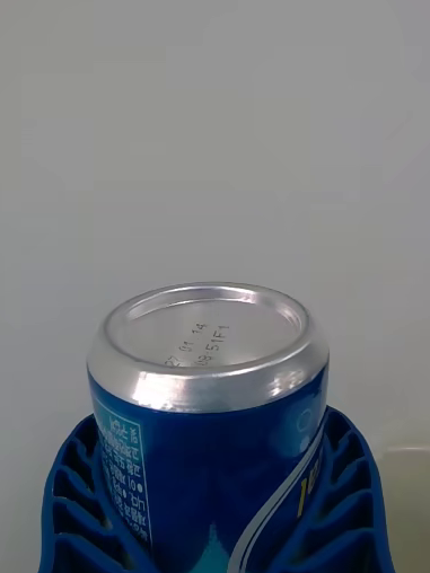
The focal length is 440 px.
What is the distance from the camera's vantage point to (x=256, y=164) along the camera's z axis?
0.273 m

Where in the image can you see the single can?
[212, 410]

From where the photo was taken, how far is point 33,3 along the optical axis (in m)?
0.251

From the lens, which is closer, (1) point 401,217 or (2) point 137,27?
(2) point 137,27

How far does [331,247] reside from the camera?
0.942 feet

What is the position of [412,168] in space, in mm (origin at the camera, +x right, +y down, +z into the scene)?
(132, -79, 290)

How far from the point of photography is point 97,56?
0.257 m

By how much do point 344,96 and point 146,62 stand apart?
124 millimetres

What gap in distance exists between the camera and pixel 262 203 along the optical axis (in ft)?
0.913

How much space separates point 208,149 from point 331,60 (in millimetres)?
94

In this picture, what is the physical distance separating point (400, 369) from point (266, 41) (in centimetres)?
24.5

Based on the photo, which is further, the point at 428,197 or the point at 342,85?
the point at 428,197

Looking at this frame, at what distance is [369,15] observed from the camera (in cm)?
26.8

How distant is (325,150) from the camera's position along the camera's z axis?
27.4cm

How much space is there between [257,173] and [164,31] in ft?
0.335

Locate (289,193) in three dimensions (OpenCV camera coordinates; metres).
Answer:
(0.047, -0.059, 0.278)

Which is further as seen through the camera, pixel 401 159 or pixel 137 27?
pixel 401 159

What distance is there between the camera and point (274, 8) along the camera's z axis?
0.262 metres
